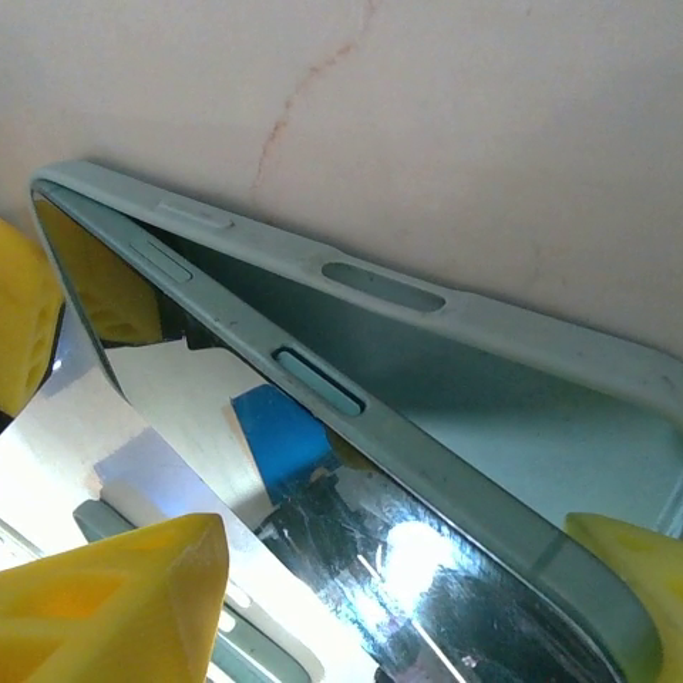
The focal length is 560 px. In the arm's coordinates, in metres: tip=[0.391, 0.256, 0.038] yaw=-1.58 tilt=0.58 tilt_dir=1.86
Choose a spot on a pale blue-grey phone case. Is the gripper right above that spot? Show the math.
Pale blue-grey phone case: at (504, 427)
Spot straight below the gripper: (459, 452)
Gap right in the image ≈ 0.010 m
Gap up in the image ≈ 0.018 m
Image right, in the arm's axes = (cos(yaw), sin(yaw)) = (cos(-1.58), sin(-1.58)) = (-0.009, -1.000)
Image up, in the arm's axes = (-sin(yaw), cos(yaw)) = (1.000, -0.009)
Move = gap right × image right + gap up × image up = 0.010 × (-0.009, -1.000) + 0.018 × (1.000, -0.009) = (0.018, -0.010) m
Goal = tip + move = (0.391, 0.256) + (0.018, -0.010) = (0.409, 0.246) m
Distance to move = √(0.018² + (-0.010)²) = 0.021 m
Lined up (within 0.02 m)? 0.021 ≥ 0.02, so no
